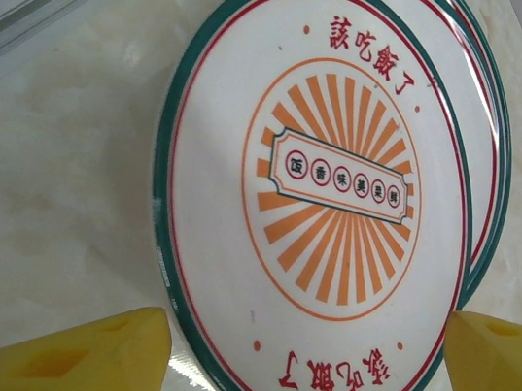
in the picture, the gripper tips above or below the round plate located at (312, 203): below
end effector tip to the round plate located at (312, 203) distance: 0.068 metres
